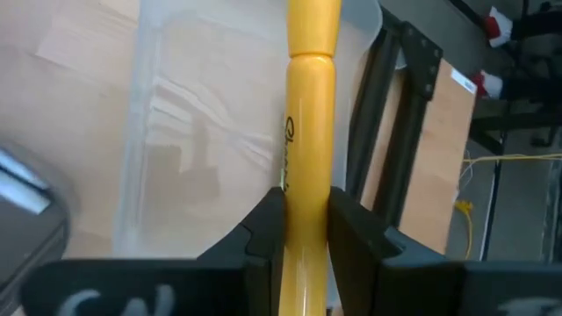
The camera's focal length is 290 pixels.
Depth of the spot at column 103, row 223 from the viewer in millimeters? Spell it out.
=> One hundred eighty-three millimetres
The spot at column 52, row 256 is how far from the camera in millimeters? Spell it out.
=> One hundred sixty-eight millimetres
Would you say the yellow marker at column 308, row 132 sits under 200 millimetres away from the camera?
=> Yes
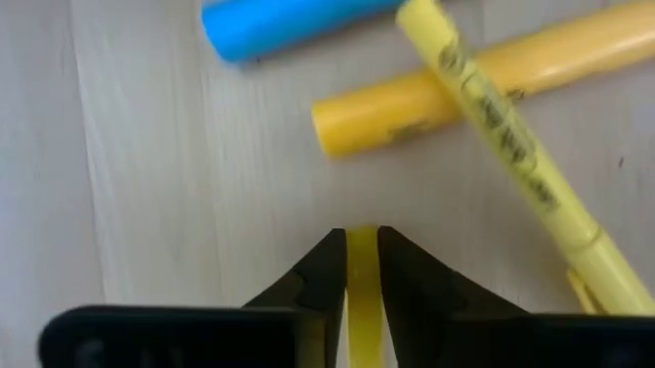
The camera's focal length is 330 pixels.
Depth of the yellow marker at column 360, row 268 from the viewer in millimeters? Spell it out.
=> One hundred three millimetres
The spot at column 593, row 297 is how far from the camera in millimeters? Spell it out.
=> Ninety-three millimetres
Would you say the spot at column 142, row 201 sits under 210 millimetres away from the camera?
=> Yes
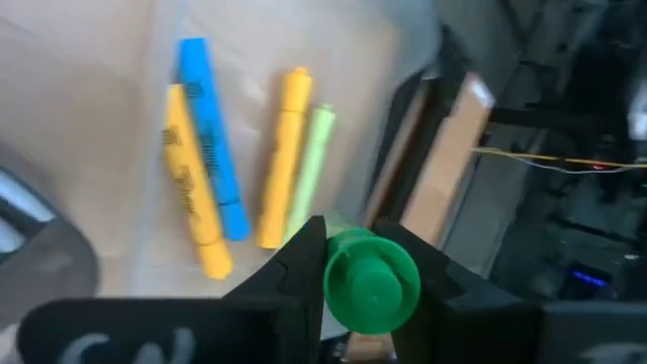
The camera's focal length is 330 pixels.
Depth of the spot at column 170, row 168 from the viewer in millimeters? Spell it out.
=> One hundred ninety-two millimetres
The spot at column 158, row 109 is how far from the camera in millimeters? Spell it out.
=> One hundred eighty-one millimetres
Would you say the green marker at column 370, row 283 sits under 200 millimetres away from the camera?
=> Yes
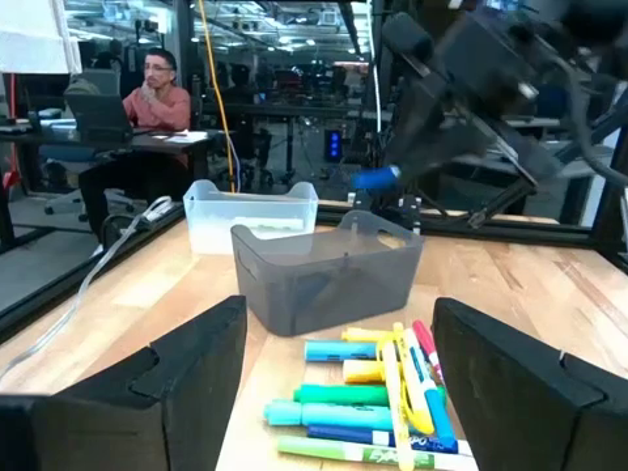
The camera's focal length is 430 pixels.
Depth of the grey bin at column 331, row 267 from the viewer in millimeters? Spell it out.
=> Four hundred fifteen millimetres
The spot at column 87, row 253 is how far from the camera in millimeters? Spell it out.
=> Two thousand six hundred seventy-seven millimetres
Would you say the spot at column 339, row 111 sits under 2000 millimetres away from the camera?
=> No
